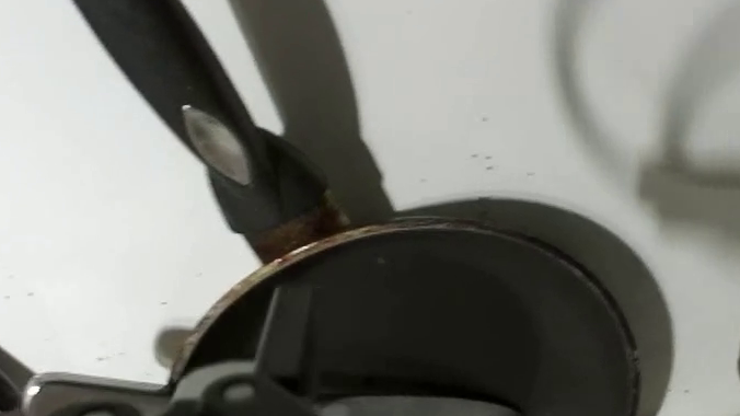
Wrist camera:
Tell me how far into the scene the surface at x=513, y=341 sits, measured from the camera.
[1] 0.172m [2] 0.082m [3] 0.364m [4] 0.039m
3
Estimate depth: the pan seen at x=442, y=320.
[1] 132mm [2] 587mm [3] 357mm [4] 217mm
3
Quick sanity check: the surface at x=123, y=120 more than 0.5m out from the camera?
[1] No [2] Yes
1
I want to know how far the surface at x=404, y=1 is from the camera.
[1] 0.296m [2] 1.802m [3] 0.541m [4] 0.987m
1
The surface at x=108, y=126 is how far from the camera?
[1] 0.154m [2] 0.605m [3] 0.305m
3
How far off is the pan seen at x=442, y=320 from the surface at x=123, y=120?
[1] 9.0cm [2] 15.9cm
2
